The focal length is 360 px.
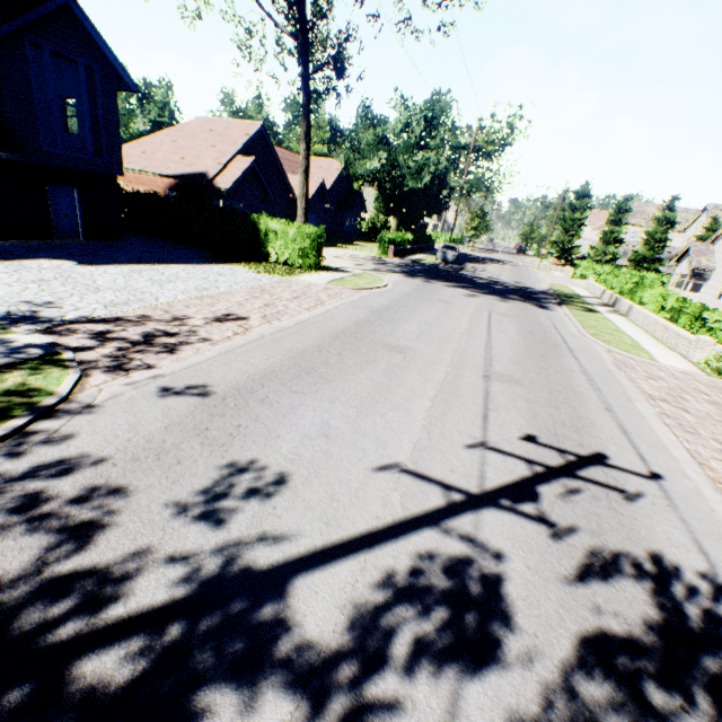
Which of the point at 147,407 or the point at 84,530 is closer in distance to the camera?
the point at 84,530

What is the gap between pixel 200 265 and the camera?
1577 cm

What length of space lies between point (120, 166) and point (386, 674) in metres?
21.1

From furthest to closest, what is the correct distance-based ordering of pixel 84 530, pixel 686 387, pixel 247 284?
pixel 247 284 → pixel 686 387 → pixel 84 530

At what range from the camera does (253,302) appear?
37.5 ft

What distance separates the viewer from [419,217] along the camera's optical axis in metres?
43.9

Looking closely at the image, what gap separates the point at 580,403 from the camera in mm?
8195

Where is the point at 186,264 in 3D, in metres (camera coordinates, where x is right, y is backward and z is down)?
(-7.51, -15.55, -4.16)

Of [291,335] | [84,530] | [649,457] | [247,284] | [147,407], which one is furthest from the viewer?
[247,284]

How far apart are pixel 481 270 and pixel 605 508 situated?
3073 cm

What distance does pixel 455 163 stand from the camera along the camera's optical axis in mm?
39594

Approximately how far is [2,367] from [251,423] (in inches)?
162

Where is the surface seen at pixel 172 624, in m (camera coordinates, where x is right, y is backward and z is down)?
(-1.50, -2.88, 2.10)

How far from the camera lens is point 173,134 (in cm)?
2592

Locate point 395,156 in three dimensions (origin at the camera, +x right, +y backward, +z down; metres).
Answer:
(3.31, -34.72, -19.69)

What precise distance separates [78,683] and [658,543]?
600cm

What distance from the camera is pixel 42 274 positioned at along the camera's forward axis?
1098cm

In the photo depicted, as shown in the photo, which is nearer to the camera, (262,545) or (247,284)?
(262,545)

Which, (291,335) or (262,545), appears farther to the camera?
(291,335)

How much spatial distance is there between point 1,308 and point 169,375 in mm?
5148

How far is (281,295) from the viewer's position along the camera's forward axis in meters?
12.9

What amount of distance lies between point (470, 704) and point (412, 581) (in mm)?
983

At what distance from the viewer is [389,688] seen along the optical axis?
2.70 m
